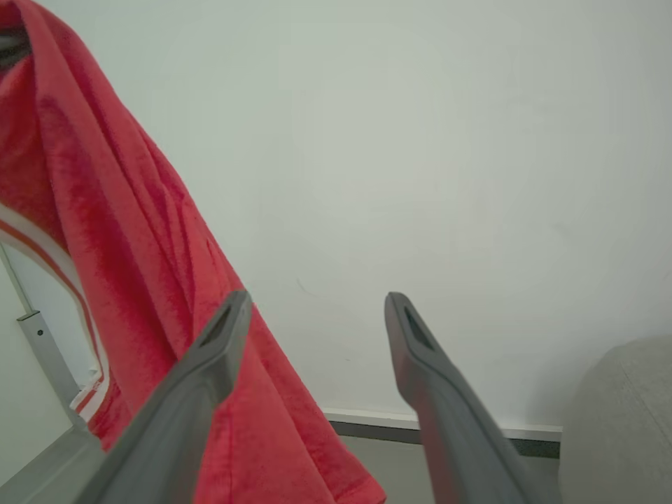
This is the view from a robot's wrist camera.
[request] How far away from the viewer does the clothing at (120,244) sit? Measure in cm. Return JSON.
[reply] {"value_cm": 15.0}
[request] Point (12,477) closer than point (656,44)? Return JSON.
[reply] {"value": false}
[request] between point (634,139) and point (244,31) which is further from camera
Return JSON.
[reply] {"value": "point (244,31)"}
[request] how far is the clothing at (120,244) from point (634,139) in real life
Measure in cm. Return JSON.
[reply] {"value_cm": 57.3}
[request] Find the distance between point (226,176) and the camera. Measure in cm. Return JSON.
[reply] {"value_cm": 61.7}
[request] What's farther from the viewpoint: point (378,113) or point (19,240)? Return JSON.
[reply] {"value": "point (378,113)"}
